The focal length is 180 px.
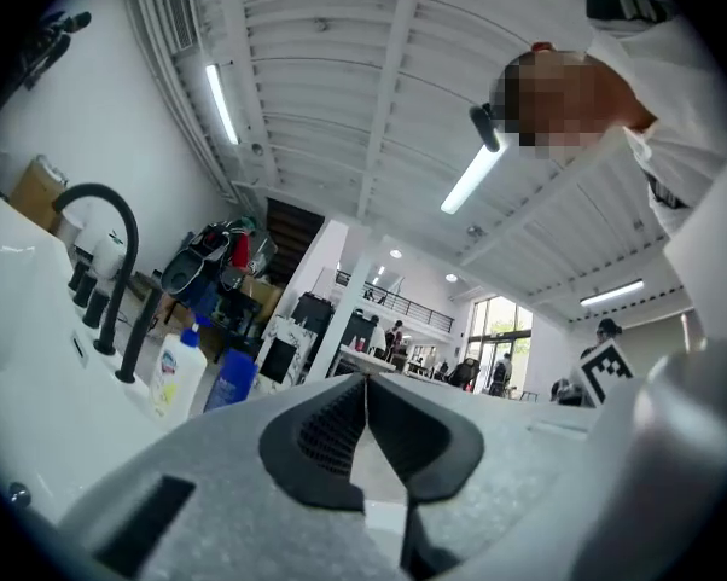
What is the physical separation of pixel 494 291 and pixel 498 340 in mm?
3479

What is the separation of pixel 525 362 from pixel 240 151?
27.792 feet

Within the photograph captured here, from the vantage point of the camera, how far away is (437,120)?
131.5cm

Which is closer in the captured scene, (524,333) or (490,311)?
(524,333)

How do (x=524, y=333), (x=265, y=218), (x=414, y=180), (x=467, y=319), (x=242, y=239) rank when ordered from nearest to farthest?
(x=242, y=239) < (x=414, y=180) < (x=265, y=218) < (x=524, y=333) < (x=467, y=319)

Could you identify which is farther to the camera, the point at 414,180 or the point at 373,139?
the point at 414,180

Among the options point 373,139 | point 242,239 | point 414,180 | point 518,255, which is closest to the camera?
point 373,139

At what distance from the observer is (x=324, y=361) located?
91.52 inches

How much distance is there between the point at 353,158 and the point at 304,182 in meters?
1.16

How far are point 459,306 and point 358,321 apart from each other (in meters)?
5.15

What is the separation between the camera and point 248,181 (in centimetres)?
285.6

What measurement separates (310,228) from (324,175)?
1242 mm

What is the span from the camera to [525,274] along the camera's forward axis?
2.69m

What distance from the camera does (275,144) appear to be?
2.19 metres

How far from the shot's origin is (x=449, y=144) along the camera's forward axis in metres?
1.50

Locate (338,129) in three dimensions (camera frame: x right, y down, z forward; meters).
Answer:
(-0.307, -1.953, 1.767)

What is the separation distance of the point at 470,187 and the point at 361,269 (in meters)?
1.81

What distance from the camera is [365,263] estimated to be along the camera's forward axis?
9.186ft

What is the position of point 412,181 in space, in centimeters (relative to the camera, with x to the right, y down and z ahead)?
(64.6, -143.6, 214.5)

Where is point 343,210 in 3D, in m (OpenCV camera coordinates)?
(-0.343, -1.364, 2.951)

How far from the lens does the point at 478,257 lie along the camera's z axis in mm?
2913

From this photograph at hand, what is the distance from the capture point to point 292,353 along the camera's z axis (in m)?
1.88

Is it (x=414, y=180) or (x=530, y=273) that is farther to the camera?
(x=530, y=273)
